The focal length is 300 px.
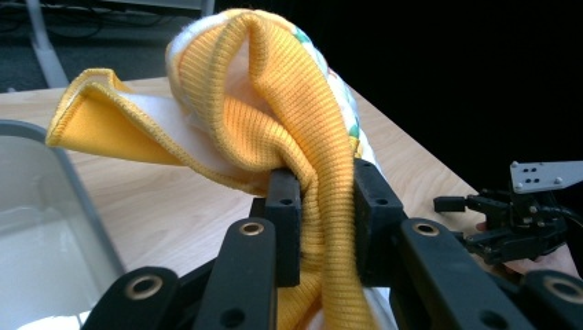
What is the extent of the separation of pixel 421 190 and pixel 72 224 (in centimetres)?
43.3

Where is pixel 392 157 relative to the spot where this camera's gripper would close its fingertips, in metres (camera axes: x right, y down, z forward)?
(0.156, -0.020, 0.377)

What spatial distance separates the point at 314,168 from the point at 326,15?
133.0 cm

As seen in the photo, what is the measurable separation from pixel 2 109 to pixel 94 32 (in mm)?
1544

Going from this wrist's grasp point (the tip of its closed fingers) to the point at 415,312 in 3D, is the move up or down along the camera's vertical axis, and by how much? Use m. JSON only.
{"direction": "down", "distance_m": 0.024}

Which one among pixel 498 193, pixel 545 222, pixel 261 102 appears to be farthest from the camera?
pixel 498 193

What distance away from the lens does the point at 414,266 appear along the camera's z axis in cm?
6.0

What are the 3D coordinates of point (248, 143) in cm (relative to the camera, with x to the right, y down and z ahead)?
(-1.3, -0.7, 9.2)

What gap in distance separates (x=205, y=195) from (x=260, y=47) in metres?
0.262

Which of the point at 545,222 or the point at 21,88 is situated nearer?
the point at 545,222

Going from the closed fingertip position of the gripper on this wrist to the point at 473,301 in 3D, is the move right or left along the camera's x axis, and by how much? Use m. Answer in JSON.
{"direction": "right", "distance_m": 0.020}

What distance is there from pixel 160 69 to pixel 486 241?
1570 millimetres

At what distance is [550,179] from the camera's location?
0.306 metres

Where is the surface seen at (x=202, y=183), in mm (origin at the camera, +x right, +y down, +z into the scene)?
(-98, 20, 329)

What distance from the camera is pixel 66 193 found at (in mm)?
207

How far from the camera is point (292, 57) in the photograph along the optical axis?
0.084 metres

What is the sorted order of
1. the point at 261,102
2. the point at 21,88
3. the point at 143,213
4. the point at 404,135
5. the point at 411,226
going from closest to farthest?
the point at 411,226
the point at 261,102
the point at 143,213
the point at 404,135
the point at 21,88

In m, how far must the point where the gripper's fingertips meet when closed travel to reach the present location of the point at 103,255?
0.140

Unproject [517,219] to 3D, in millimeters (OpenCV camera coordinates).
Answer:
(258, 62, 338)

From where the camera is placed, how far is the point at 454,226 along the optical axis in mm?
421

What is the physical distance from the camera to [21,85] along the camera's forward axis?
1.128 m

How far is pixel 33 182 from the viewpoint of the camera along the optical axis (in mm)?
231

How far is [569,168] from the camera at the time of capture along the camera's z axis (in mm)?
305

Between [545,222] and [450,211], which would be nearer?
[545,222]

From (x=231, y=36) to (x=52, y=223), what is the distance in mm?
258

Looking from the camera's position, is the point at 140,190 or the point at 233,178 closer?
the point at 233,178

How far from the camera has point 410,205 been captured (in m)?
0.421
